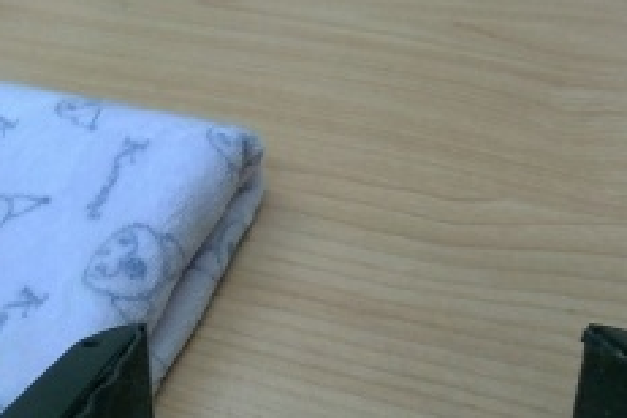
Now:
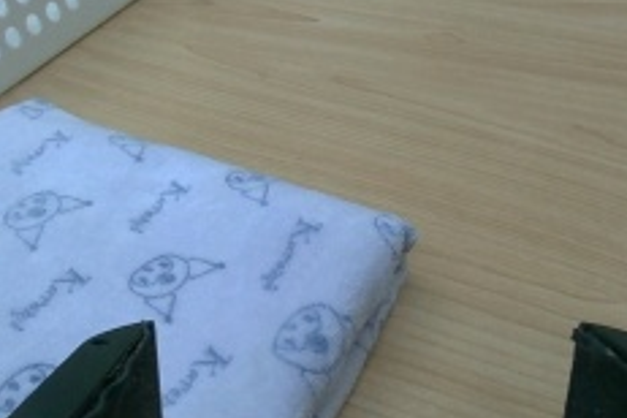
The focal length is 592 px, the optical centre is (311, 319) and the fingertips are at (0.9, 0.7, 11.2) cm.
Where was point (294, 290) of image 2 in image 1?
[115, 214]
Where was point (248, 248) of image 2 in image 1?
[74, 177]
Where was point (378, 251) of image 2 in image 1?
[209, 162]
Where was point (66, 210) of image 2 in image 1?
out of view
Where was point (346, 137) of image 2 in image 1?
[209, 59]
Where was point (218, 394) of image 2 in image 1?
[25, 335]
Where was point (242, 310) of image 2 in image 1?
[64, 244]
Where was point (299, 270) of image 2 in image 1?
[122, 192]
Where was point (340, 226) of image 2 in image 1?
[168, 140]
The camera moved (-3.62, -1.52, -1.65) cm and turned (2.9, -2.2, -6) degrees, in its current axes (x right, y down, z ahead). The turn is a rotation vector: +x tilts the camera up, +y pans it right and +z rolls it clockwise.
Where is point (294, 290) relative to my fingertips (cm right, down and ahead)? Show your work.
In image 1: (115, 214)
Lens distortion: small
Corrected for the turn = (115, 214) rotated by (-2.9, 2.2, 6) degrees = (152, 227)
Shift in x = 152 - 294 = -142 px
Pixels from centre = 152 - 311 = -159 px
Depth = (focal length × move right - pixels from centre × move ahead) / shift = (592 × (-3.62) - (-159) × (-1.65)) / (-142) = (-2143.04 - 262.35) / (-142) = -2405.39 / (-142) = 16.9 cm
Right of the camera = (x - centre x) × depth / focal length = (294 - 311) × 16.9 / 592 = -0.5 cm
Down from the camera = (y - centre y) × depth / focal length = (290 - 319) × 16.9 / 592 = -0.8 cm
From the fingertips = (right, down, depth) - fingertips = (-0.5, -0.8, 16.9) - (0.9, 0.7, 11.2) = (-1.4, -1.5, 5.7) cm
Between the fingers? no
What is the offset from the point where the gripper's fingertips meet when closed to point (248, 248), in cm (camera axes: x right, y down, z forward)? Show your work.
In image 1: (74, 177)
Lens distortion: small
Corrected for the turn = (74, 177) rotated by (-2.9, 2.2, 6) degrees = (117, 188)
Shift in x = 117 - 248 = -131 px
Pixels from centre = 117 - 311 = -194 px
Depth = (focal length × move right - pixels from centre × move ahead) / shift = (592 × (-3.62) - (-194) × (-1.65)) / (-131) = (-2143.04 - 320.1) / (-131) = -2463.14 / (-131) = 18.8 cm
Right of the camera = (x - centre x) × depth / focal length = (248 - 311) × 18.8 / 592 = -2.0 cm
Down from the camera = (y - centre y) × depth / focal length = (248 - 319) × 18.8 / 592 = -2.3 cm
From the fingertips = (right, down, depth) - fingertips = (-2.0, -2.3, 18.8) - (0.9, 0.7, 11.2) = (-2.9, -3.0, 7.6) cm
Between the fingers? no
